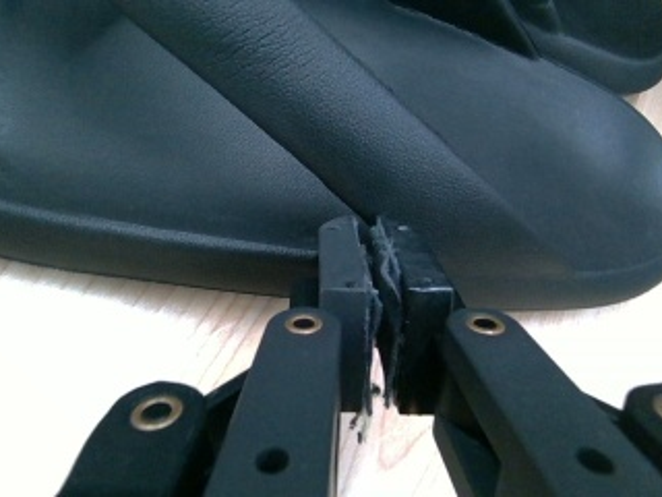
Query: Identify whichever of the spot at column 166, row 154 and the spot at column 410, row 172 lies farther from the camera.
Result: The spot at column 166, row 154
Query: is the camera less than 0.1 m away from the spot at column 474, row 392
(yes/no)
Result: Yes
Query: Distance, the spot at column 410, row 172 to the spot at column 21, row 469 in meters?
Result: 0.106 m
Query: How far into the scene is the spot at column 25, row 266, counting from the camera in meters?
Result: 0.111 m
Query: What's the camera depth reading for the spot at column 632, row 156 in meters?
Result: 0.188 m
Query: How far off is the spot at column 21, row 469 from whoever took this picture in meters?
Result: 0.097 m
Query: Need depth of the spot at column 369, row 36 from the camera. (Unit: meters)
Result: 0.175 m
